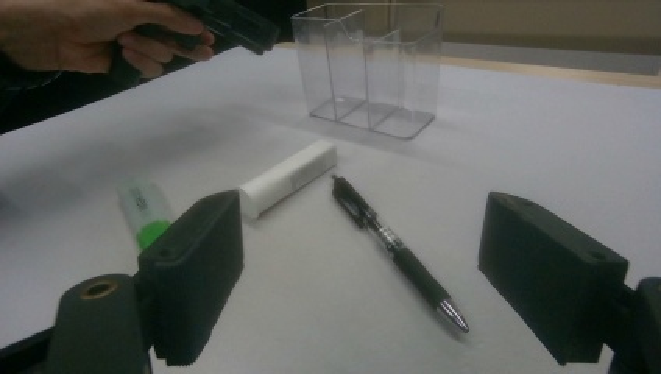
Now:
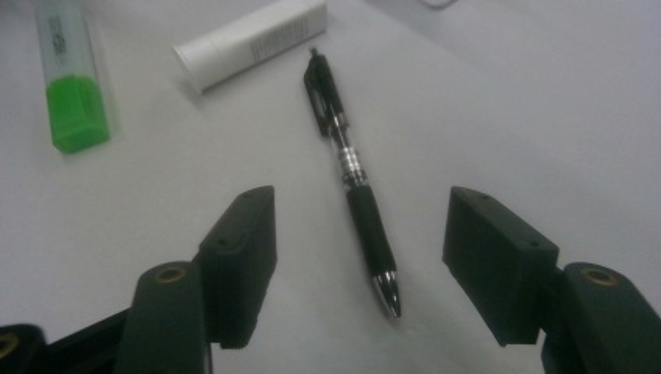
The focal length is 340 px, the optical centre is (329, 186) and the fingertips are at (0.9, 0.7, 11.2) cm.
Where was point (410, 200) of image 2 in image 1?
[441, 254]
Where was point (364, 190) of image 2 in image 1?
[404, 251]
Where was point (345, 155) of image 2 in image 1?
[382, 233]
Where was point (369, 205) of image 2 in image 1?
[414, 259]
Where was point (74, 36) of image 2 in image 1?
[151, 197]
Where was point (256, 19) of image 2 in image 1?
[291, 161]
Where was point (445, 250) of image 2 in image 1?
[481, 259]
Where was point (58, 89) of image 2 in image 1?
[147, 231]
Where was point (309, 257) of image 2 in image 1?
[378, 311]
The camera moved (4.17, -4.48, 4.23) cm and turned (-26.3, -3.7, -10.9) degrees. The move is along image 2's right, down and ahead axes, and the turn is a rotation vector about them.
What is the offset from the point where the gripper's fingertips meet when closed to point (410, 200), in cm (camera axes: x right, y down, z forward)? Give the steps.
Match in image 1: (441, 254)
Lens distortion: small
Corrected for the turn = (441, 254) rotated by (26.3, 3.7, 10.9) degrees = (466, 119)
Parallax in y = 119 - 200 = -81 px
Pixels from centre = 119 - 186 = -67 px
Depth = (focal length * move down - pixels from centre * move ahead) / parallax = (340 * (-4.48) - (-67) * 4.23) / (-81) = (-1523.2 - (-283.41)) / (-81) = -1239.79 / (-81) = 15.3 cm
Right of the camera = (x - centre x) * depth / focal length = (410 - 329) * 15.3 / 340 = 3.6 cm
Down from the camera = (y - centre y) * depth / focal length = (200 - 186) * 15.3 / 340 = 0.6 cm
Offset = (right, down, depth) - fingertips = (3.6, 0.6, 15.3) - (0.9, 0.7, 11.2) = (2.7, -0.1, 4.1) cm
Between the fingers? no
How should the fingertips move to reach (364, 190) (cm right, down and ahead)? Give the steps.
Match in image 1: (404, 251)
Lens distortion: small
Corrected for the turn = (404, 251) rotated by (26.3, 3.7, 10.9) degrees = (430, 108)
Parallax in y = 108 - 190 = -82 px
Pixels from centre = 108 - 186 = -78 px
Depth = (focal length * move down - pixels from centre * move ahead) / parallax = (340 * (-4.48) - (-78) * 4.23) / (-82) = (-1523.2 - (-329.94)) / (-82) = -1193.26 / (-82) = 14.6 cm
Right of the camera = (x - centre x) * depth / focal length = (364 - 329) * 14.6 / 340 = 1.5 cm
Down from the camera = (y - centre y) * depth / focal length = (190 - 186) * 14.6 / 340 = 0.2 cm
Offset = (right, down, depth) - fingertips = (1.5, 0.2, 14.6) - (0.9, 0.7, 11.2) = (0.6, -0.5, 3.4) cm
Between the fingers? no
